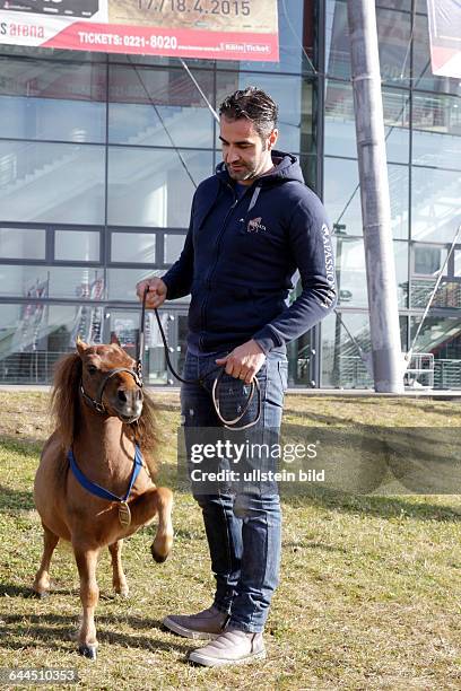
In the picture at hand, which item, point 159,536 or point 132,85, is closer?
point 159,536

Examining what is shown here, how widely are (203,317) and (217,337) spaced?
0.11 m

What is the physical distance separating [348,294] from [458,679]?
666 inches

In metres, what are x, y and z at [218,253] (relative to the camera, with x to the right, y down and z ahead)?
(-0.05, -0.39, 3.56)

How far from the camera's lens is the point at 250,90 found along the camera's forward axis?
343cm

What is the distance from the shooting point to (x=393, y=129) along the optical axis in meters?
20.6

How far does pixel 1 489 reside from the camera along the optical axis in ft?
22.0

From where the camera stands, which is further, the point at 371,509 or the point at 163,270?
the point at 163,270

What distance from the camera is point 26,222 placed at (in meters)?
19.0

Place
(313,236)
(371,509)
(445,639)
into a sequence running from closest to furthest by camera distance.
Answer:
(313,236) → (445,639) → (371,509)

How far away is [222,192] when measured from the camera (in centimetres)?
369

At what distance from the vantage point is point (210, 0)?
1630 cm

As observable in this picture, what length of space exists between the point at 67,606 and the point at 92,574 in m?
0.74

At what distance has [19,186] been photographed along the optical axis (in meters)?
19.1

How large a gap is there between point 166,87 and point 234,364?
1770cm

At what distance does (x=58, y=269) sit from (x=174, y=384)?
3.77 metres

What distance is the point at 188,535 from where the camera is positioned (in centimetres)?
583

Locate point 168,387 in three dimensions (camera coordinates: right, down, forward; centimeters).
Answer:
(-136, 94, 1838)

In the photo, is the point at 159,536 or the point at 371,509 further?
the point at 371,509

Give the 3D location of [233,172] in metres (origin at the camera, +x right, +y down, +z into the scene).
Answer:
(0.01, -0.73, 3.48)

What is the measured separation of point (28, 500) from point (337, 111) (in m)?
16.0

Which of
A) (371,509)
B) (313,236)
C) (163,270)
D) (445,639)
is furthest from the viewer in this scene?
(163,270)

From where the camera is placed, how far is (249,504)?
3549 millimetres
